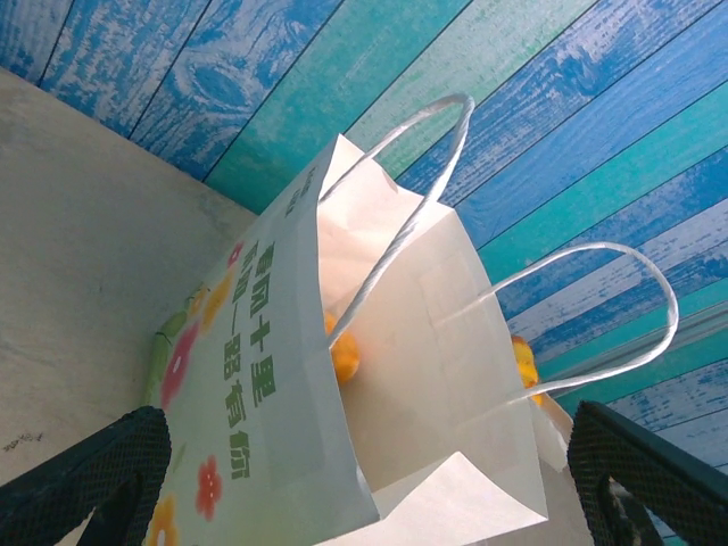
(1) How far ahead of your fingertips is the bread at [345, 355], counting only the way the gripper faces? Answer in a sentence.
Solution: In the gripper's forward direction, the gap from the tips to the bread at [345, 355] measures 8.0 in.
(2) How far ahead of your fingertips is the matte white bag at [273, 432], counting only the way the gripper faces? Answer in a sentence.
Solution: In the gripper's forward direction, the gap from the tips to the matte white bag at [273, 432] measures 2.4 in.
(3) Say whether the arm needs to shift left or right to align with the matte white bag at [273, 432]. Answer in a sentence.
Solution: The matte white bag at [273, 432] is positioned to the gripper's left.
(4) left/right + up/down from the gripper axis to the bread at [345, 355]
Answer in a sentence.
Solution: The in-plane displacement from the gripper axis to the bread at [345, 355] amounts to 0.7 in to the left and 5.4 in down.
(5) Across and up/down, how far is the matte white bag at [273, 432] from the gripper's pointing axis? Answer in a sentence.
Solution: To center the matte white bag at [273, 432] on the tool axis, the gripper moves 1.5 in to the left and 2.6 in down.
